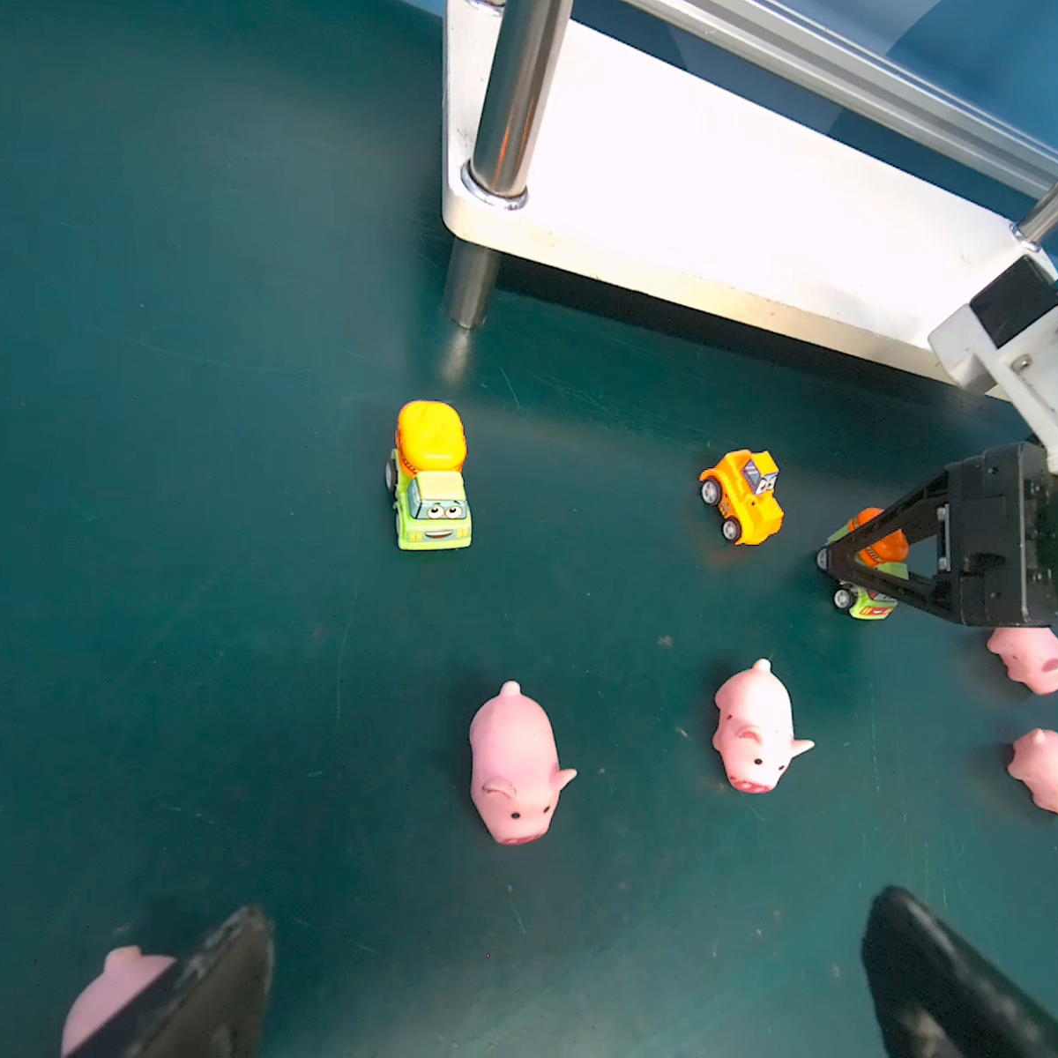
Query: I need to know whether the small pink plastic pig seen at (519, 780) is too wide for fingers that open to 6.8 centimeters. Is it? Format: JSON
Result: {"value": false}
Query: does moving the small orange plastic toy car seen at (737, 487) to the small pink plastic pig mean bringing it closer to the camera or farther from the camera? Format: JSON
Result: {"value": "closer"}
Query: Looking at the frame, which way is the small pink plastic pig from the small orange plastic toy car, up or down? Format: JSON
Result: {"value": "down"}
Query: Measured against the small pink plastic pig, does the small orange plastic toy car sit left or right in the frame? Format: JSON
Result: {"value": "right"}
